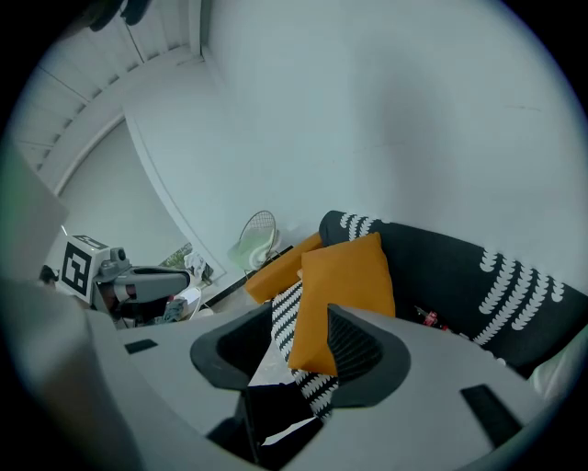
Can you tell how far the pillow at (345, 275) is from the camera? 48.8 centimetres.
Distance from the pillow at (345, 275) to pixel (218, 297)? 165.9 centimetres.
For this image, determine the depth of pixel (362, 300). 40.9 centimetres.
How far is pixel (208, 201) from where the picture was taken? 124.7 centimetres.
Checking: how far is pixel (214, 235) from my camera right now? 136.0 centimetres.
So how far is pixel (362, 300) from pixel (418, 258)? 25.0 centimetres.
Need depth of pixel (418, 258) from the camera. 38.9 centimetres.
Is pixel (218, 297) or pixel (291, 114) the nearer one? Pixel (291, 114).
